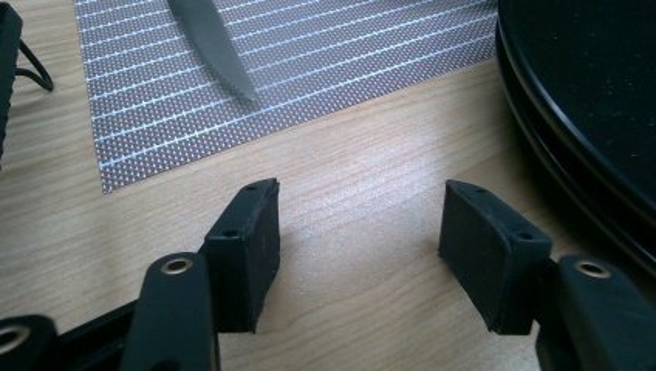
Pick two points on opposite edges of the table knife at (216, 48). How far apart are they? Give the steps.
Actual span ≈ 1.7 cm
Endpoints: (200, 57), (231, 41)
Apparent span = √((231 - 200)² + (57 - 41)²) = 35 px
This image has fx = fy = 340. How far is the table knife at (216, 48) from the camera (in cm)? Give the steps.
Distance = focal length × actual span / apparent span = 340 × 1.7 / 35 = 16.5 cm
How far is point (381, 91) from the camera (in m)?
0.143
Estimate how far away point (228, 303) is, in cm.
6.9
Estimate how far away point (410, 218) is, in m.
0.114
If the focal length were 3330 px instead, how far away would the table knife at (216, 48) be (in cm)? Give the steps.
Distance = focal length × actual span / apparent span = 3330 × 1.7 / 35 = 161.7 cm
